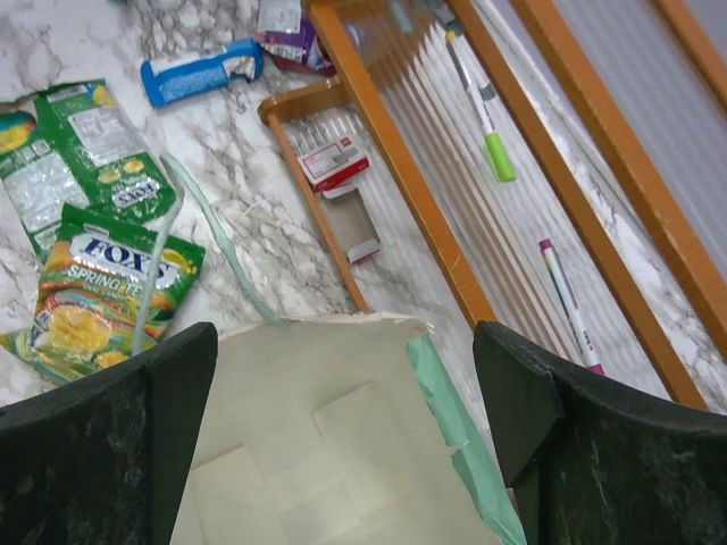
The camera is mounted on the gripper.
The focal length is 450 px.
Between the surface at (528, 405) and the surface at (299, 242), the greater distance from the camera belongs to the surface at (299, 242).
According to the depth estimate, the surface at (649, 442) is 6.1 cm from the camera.
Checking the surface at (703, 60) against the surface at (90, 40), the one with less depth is the surface at (703, 60).
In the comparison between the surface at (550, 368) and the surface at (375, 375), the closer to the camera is the surface at (550, 368).
